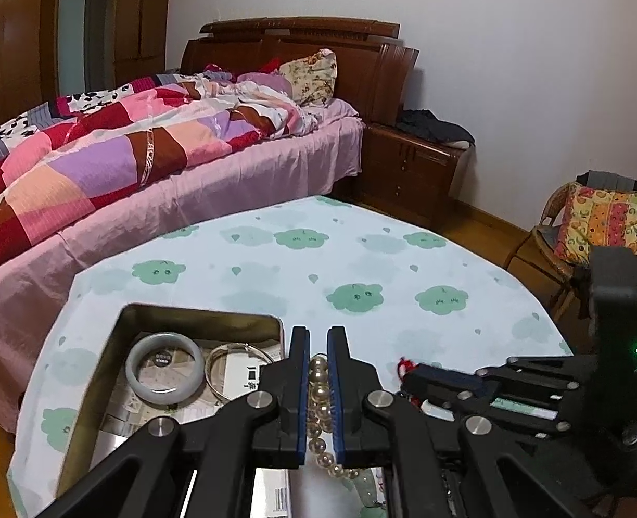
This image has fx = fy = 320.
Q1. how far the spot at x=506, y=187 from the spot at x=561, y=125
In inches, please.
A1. 20.9 inches

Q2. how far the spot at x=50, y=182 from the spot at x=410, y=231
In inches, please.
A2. 33.5 inches

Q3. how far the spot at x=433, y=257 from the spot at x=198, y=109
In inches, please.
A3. 44.7 inches

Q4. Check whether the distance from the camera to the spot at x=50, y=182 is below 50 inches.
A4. yes

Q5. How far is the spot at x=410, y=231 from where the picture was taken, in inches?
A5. 18.6 inches

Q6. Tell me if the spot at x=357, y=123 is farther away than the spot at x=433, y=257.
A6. yes

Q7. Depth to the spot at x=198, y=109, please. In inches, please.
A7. 44.8 inches

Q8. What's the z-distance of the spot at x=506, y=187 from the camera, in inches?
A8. 64.7 inches

